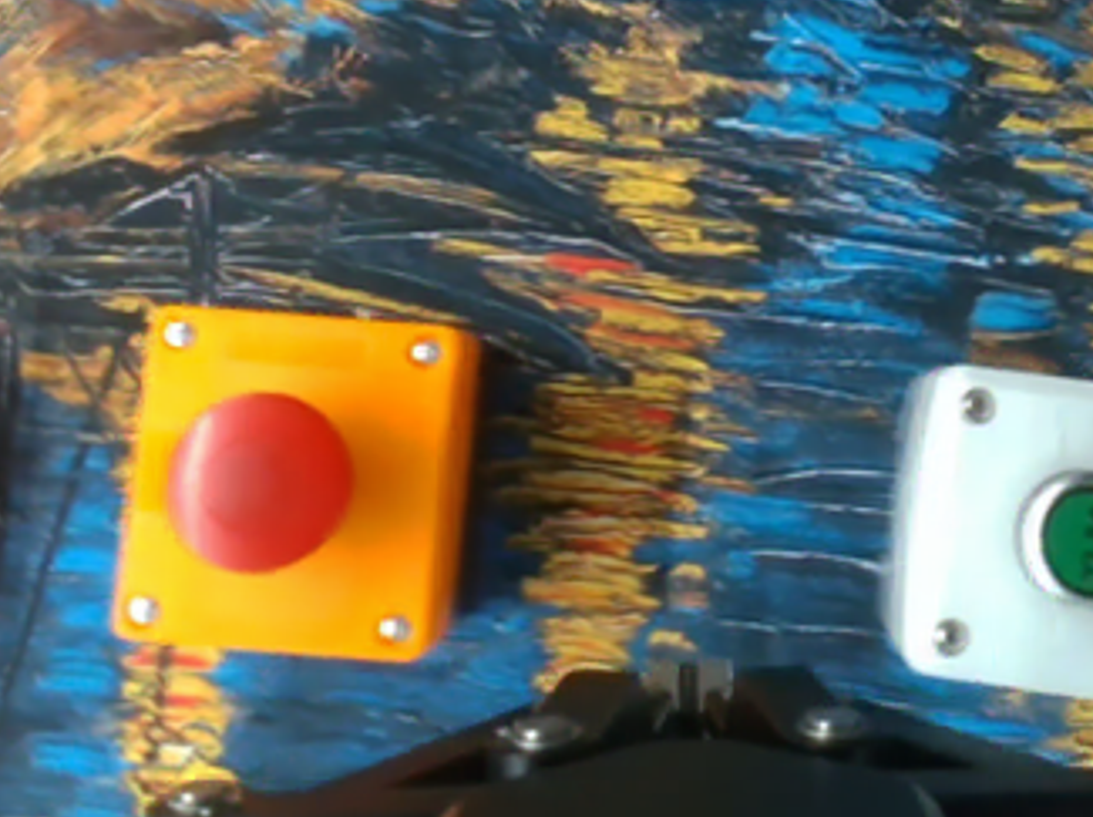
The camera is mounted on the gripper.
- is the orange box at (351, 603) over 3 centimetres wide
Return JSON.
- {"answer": true}
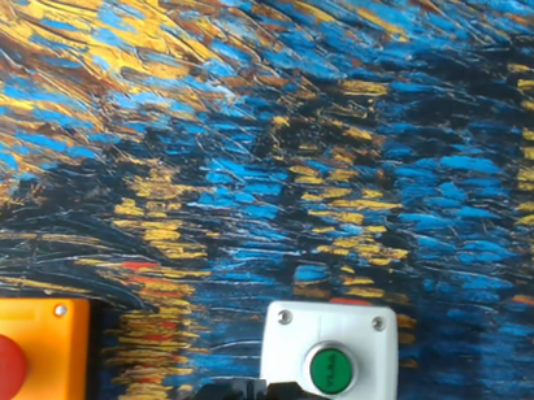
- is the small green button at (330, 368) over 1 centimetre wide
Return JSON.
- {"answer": true}
